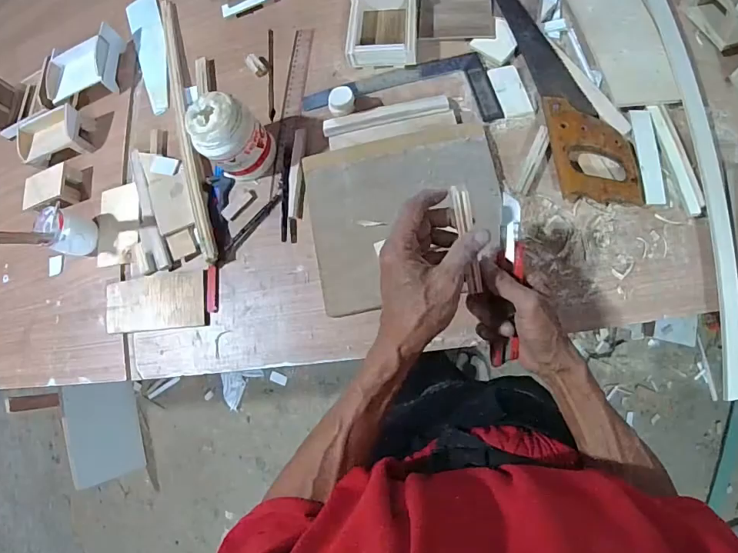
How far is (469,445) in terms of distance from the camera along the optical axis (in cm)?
40.4

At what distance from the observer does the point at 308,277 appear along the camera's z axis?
23.51 inches

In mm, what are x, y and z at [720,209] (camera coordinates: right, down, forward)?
(449, -96, 482)

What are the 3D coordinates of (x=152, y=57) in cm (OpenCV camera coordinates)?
(-37.9, -38.8, 70.4)

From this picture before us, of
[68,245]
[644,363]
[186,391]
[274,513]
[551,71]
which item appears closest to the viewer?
[274,513]

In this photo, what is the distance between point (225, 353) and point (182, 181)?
0.823 feet

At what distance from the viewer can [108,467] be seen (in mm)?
1132

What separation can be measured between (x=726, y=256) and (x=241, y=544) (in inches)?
24.66

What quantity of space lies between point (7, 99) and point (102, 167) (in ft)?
1.265

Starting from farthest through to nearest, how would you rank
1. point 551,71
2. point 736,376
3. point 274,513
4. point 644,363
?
point 644,363
point 551,71
point 736,376
point 274,513

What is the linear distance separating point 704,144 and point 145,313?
811 mm

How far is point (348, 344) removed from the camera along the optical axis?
573mm

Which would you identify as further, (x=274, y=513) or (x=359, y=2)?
(x=359, y=2)

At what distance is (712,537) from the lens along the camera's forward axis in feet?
0.766

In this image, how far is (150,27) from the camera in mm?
713

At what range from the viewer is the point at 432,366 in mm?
859

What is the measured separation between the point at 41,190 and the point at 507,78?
2.410 ft

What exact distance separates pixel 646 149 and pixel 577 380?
348 millimetres

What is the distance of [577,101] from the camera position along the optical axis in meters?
0.550

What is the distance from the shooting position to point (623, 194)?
52.4 cm

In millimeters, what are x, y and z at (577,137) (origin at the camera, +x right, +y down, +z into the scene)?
(258, -179, 536)

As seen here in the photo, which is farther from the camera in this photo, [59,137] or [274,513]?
[59,137]

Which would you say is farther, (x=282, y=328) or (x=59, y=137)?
(x=59, y=137)
